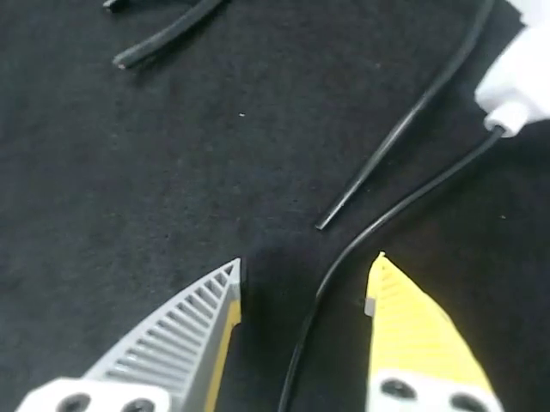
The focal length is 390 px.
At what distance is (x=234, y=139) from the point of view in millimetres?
137

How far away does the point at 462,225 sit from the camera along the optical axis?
137 millimetres

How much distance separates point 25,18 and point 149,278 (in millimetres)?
103

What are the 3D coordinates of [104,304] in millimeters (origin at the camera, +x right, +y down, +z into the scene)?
(-54, 35, 132)

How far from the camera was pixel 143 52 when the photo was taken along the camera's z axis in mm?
136

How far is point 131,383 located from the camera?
0.255 feet

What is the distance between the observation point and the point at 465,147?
13.9 cm

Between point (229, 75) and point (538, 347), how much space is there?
0.470 feet

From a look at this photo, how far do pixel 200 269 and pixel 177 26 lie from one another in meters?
0.086

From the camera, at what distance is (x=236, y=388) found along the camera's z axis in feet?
0.428

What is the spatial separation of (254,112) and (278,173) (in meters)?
0.023

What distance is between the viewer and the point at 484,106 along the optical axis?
0.461 feet

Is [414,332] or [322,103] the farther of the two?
[322,103]

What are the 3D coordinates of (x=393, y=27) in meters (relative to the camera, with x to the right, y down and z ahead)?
(0.046, -0.063, 0.142)

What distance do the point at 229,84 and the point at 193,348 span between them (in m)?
0.090

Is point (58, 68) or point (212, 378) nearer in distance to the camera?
point (212, 378)

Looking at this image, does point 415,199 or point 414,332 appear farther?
point 415,199

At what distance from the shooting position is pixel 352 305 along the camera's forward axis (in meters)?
0.134

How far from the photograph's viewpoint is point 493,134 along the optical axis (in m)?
0.138

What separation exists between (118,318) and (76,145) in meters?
0.061

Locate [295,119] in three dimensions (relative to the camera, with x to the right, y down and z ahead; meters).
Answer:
(0.010, -0.029, 0.138)
